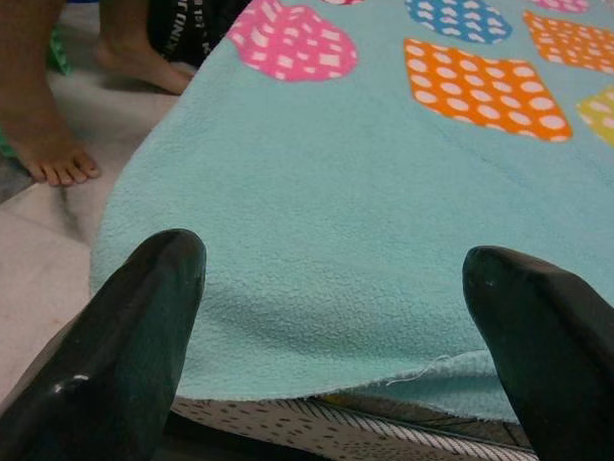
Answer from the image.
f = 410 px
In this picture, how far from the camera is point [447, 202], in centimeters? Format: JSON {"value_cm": 25.9}
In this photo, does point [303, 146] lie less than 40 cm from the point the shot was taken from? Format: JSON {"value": true}
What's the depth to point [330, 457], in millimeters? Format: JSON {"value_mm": 328}
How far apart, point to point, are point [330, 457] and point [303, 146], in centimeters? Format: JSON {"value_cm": 24.6}
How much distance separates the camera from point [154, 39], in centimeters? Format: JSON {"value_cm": 98.2}
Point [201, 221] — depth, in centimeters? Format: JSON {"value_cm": 21.4}
